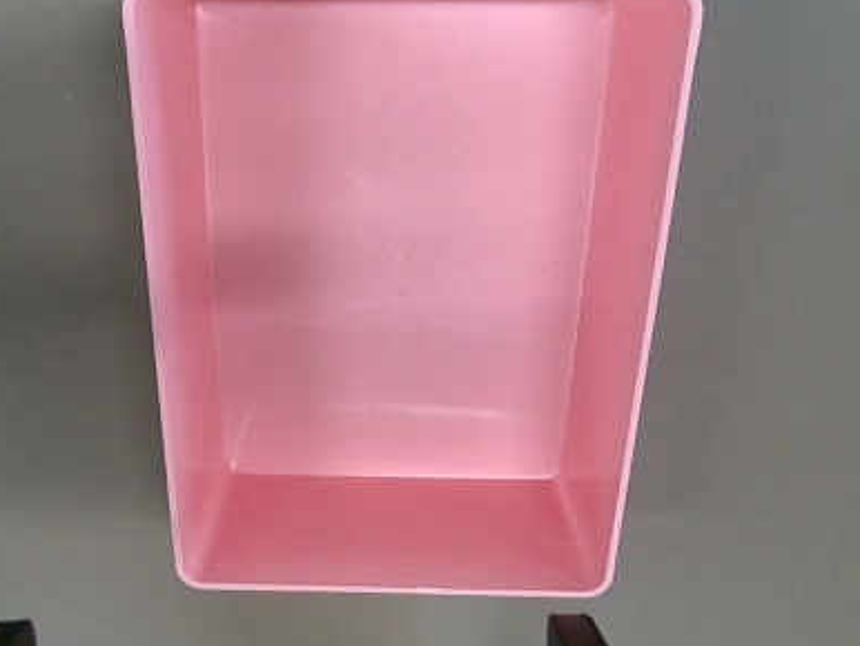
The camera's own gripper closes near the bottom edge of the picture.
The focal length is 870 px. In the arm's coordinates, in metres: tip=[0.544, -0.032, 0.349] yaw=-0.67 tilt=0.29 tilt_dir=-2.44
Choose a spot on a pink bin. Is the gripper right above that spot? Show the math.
Pink bin: pixel (406, 179)
Going straight down, the gripper lands at: (360, 181)
Gap right in the image ~ 0.026 m
Gap up in the image ~ 0.001 m
Image right, in the arm's axes = (cos(yaw), sin(yaw)) = (cos(-0.67), sin(-0.67)) = (0.784, -0.621)
Image up, in the arm's axes = (-sin(yaw), cos(yaw)) = (0.621, 0.784)
Move = gap right * image right + gap up * image up = 0.026 * (0.784, -0.621) + 0.001 * (0.621, 0.784) = (0.021, -0.015) m
Goal = tip + move = (0.544, -0.032) + (0.021, -0.015) = (0.565, -0.047) m
Length of the move = sqrt(0.021**2 + (-0.015)**2) = 0.026 m
Lined up (within 0.02 m)? 0.026 >= 0.02, so no
